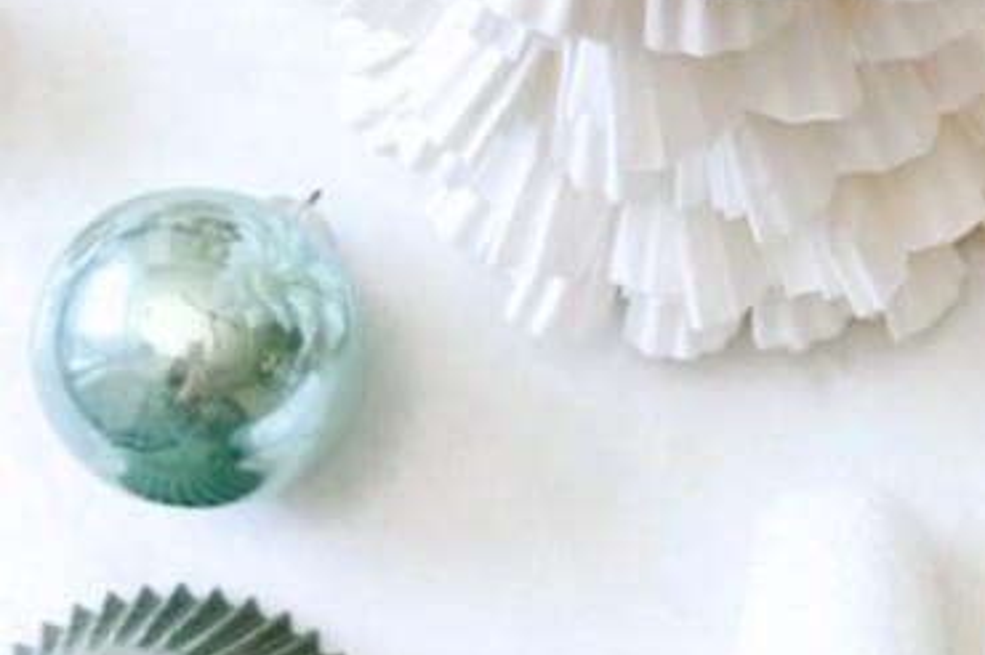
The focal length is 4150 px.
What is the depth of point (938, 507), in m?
0.646
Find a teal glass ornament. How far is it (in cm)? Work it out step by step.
Pixel: (200, 344)
Edges: (33, 371), (360, 320)
Span in the image = √((360 − 33)² + (371 − 320)²) = 331 px
Actual span ≈ 4.9 cm
Distance = focal length × actual span ÷ span in the image = 4150 × 4.9 ÷ 331 = 61.4 cm
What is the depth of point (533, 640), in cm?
64.2
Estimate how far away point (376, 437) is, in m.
0.648
